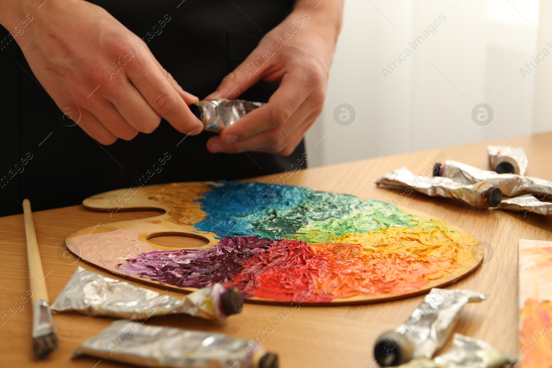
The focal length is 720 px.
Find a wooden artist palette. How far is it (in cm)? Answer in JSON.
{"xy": [277, 241], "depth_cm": 67.3}
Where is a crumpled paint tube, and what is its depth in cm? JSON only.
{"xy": [142, 299], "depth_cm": 54.5}
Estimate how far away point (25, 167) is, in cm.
83.1
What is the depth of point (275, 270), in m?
0.605
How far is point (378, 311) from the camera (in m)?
0.554
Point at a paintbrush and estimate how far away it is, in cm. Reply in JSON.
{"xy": [38, 293], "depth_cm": 54.6}
